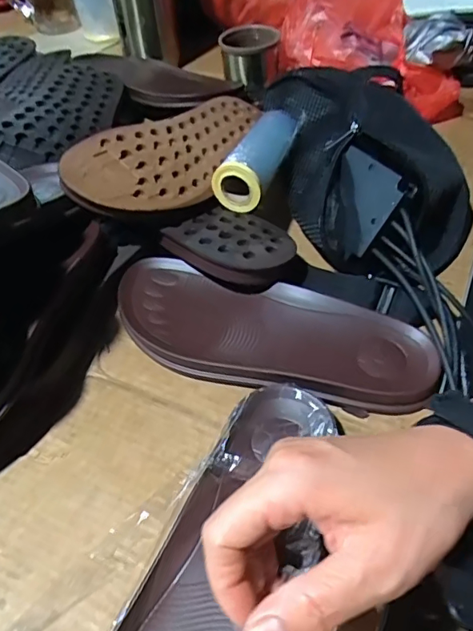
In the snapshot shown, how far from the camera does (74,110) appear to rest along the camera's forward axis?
521mm

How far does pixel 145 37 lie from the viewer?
685 mm

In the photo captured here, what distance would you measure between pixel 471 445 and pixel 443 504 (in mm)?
37

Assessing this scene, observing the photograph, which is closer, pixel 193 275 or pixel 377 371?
pixel 377 371

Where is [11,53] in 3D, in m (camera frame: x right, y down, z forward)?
(-0.309, -0.358, 0.712)

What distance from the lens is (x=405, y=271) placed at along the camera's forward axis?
0.385 metres

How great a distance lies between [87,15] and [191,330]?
0.630 metres

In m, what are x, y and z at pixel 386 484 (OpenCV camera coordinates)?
(0.061, 0.068, 0.198)

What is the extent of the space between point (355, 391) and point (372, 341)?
0.147 ft

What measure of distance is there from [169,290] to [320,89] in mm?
248

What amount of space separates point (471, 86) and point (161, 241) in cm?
45.7

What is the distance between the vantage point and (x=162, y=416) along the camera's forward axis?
1.131ft

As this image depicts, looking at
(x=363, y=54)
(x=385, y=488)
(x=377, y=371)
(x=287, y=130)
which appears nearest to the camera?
(x=385, y=488)

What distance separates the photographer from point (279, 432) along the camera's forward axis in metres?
0.318

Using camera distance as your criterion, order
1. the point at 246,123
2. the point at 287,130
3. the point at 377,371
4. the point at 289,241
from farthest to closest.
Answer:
the point at 246,123 → the point at 287,130 → the point at 289,241 → the point at 377,371

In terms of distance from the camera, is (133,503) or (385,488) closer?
(385,488)

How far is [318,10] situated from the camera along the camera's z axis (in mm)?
586

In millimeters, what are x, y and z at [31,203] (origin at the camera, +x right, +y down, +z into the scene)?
(-147, -80, 367)

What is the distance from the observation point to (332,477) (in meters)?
0.197

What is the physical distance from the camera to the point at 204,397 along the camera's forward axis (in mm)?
355

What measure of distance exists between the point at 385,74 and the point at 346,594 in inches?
20.55

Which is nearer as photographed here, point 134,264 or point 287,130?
point 134,264

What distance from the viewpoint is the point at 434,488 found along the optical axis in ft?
0.654
